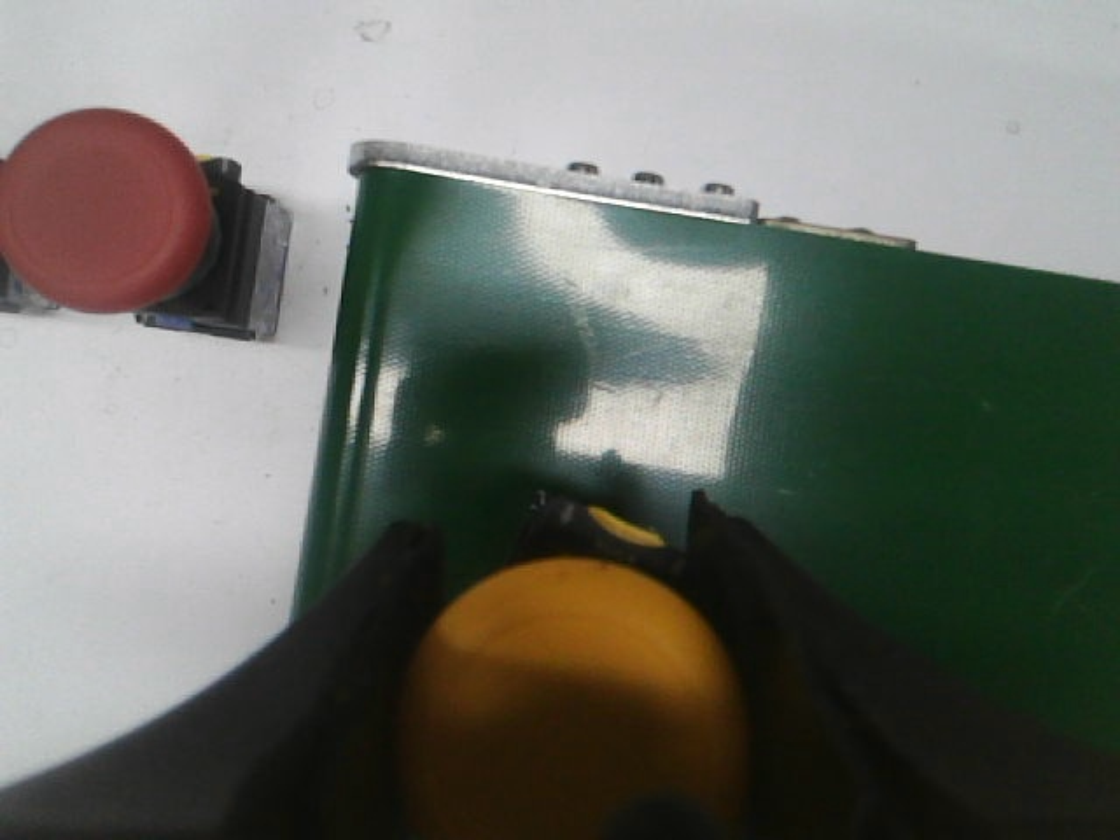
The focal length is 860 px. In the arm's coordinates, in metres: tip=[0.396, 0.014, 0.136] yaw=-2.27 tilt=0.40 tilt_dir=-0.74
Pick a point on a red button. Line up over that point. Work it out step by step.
Red button: pixel (107, 214)
Going straight down, the gripper lands at: (558, 630)
Offset right in the picture ~ -0.083 m
Offset up in the picture ~ 0.062 m
Picture right, in the arm's axes = (cos(yaw), sin(yaw)) = (cos(-2.27), sin(-2.27)) = (-0.644, -0.765)
Picture up, in the arm's axes = (-sin(yaw), cos(yaw)) = (0.765, -0.644)
Move = offset right * picture right + offset up * picture up = -0.083 * (-0.644, -0.765) + 0.062 * (0.765, -0.644) = (0.101, 0.024) m
Target = tip + move = (0.396, 0.014) + (0.101, 0.024) = (0.497, 0.038) m
Distance to move = sqrt(0.101**2 + 0.024**2) = 0.104 m
Lined up to begin with (within 0.02 m)? 0.104 >= 0.02, so no
